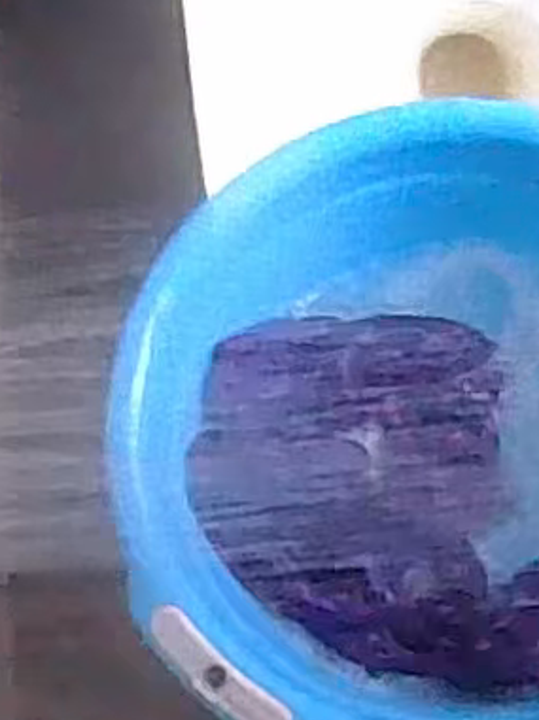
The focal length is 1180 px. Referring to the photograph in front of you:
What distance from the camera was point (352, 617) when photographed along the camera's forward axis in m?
0.62

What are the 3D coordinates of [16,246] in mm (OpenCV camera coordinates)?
(-234, -102, 1164)

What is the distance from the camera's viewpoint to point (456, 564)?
0.62 meters

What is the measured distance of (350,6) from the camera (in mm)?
948

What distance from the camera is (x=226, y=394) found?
0.63 meters

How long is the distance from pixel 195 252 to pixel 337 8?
414mm

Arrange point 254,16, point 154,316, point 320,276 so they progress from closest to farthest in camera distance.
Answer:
1. point 154,316
2. point 320,276
3. point 254,16

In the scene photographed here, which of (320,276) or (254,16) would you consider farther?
(254,16)

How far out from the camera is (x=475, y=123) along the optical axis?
1.957 feet

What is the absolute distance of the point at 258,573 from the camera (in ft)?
2.03

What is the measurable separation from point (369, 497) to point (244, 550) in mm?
73

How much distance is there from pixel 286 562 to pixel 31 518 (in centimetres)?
55.8

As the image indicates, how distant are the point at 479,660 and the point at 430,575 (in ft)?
0.17

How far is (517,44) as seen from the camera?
0.95 m

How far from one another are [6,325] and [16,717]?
361 millimetres

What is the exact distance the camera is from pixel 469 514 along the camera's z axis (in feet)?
2.07

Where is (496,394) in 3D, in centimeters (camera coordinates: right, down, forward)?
(12.4, 1.9, 63.8)

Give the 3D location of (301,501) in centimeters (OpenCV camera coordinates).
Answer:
(1.7, 7.7, 63.2)

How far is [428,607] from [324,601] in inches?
2.20

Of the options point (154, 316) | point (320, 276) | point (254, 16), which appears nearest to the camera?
point (154, 316)

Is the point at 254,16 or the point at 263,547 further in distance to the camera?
the point at 254,16

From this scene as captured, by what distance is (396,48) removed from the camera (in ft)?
3.17
